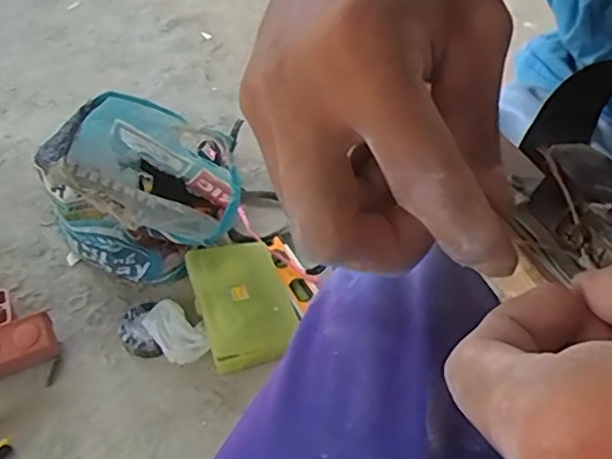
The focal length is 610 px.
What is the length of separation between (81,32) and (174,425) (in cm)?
99.1

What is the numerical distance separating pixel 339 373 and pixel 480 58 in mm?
104

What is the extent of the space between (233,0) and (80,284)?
93.5 centimetres

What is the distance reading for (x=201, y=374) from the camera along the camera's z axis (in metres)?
0.732

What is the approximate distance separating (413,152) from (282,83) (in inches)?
1.60

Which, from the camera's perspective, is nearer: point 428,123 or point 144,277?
point 428,123

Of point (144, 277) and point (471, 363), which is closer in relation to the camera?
point (471, 363)

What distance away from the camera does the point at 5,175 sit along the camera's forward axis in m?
0.978

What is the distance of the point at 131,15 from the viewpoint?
1.388 m

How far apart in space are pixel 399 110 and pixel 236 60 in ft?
3.860

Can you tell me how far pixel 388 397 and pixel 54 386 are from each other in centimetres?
63.9

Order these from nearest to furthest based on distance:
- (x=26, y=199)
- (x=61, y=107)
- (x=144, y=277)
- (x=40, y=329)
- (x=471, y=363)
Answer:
1. (x=471, y=363)
2. (x=40, y=329)
3. (x=144, y=277)
4. (x=26, y=199)
5. (x=61, y=107)

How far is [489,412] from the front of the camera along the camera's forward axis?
0.386 feet

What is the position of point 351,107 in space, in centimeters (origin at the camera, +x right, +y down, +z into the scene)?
(1.2, -3.1, 15.5)

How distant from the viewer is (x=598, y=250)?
7.38 inches

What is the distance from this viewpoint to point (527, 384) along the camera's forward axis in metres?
0.112

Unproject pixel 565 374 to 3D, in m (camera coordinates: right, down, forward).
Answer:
(0.045, 0.025, 0.107)

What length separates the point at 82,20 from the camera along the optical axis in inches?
53.80

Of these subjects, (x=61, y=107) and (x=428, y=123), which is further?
(x=61, y=107)

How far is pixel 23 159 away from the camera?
1005mm

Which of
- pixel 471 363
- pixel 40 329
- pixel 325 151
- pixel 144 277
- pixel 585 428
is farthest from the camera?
pixel 144 277

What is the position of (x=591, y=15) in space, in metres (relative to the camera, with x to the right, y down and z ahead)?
(0.140, -0.105, 0.304)

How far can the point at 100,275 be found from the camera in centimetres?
83.2
